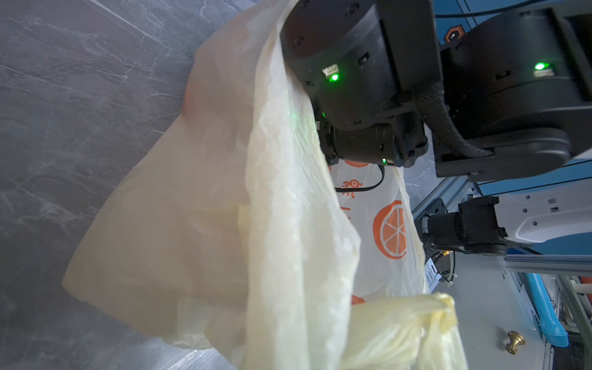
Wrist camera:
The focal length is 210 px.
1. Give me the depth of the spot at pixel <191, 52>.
The spot at pixel <191, 52> sits about 29 cm away.
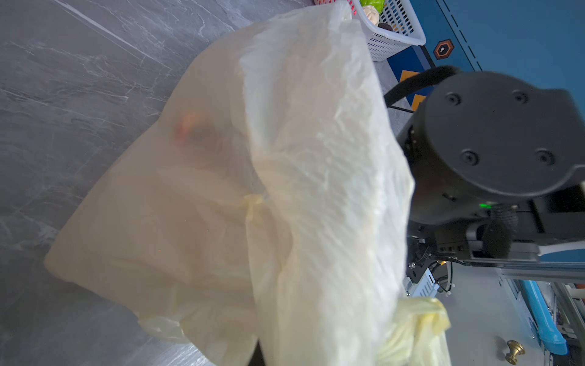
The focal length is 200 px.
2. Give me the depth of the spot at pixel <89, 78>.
The spot at pixel <89, 78> sits about 23 cm away.
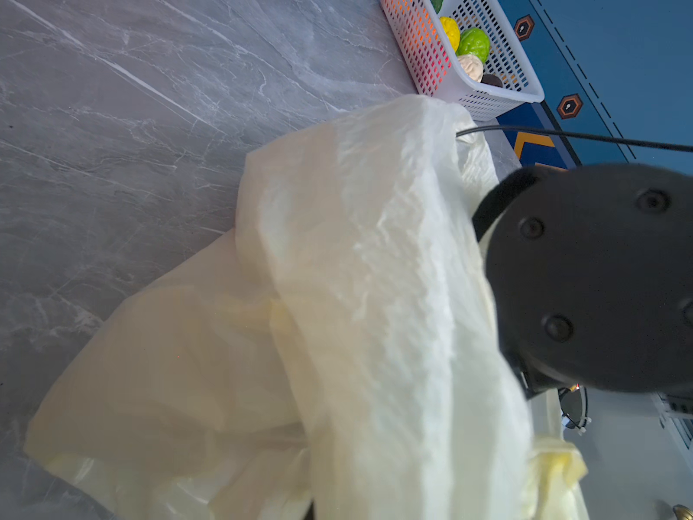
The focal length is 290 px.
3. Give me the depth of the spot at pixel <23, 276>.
The spot at pixel <23, 276> sits about 23 cm away.
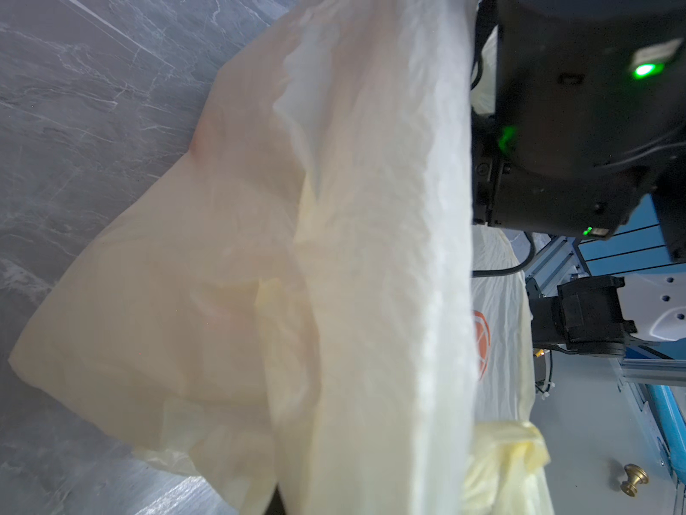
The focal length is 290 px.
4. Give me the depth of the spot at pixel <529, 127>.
The spot at pixel <529, 127> sits about 10 cm away.
